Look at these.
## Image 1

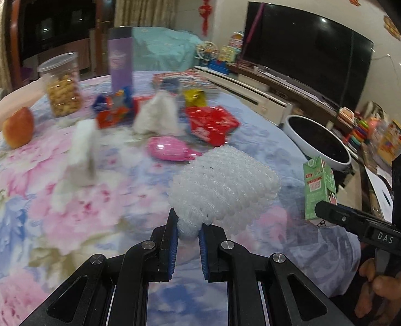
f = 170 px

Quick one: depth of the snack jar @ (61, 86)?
252 millimetres
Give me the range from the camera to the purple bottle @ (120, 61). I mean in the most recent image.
316 millimetres
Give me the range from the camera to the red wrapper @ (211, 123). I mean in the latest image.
237 millimetres
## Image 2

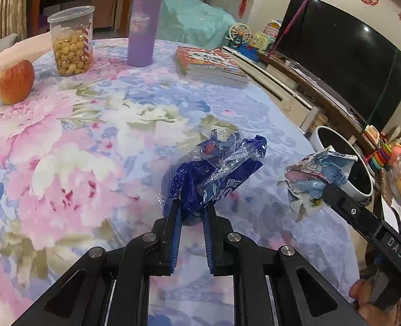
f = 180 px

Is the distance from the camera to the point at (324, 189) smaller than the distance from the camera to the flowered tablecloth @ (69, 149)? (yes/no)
Yes
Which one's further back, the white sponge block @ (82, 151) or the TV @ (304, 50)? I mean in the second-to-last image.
The TV
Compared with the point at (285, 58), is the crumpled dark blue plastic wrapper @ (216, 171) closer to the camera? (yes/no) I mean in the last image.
Yes
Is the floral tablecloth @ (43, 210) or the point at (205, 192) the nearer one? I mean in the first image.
The point at (205, 192)
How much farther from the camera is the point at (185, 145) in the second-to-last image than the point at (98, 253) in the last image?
174 millimetres
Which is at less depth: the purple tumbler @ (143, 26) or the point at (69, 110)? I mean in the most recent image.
The point at (69, 110)
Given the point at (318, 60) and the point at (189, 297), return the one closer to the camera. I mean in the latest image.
The point at (189, 297)
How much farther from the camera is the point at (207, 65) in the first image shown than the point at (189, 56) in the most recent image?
1332 millimetres
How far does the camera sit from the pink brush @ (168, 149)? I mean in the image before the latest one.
227 millimetres
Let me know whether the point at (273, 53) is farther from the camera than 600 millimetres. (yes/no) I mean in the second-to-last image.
Yes
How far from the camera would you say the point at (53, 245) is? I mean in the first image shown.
109 millimetres
